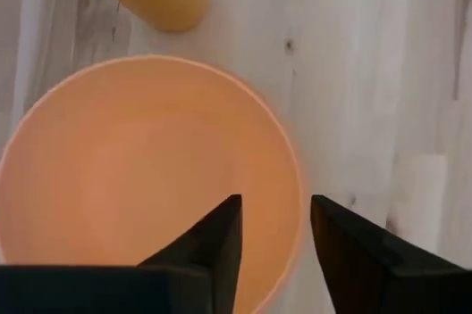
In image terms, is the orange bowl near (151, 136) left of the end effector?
yes
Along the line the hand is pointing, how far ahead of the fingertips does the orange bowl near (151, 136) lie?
0.12 m
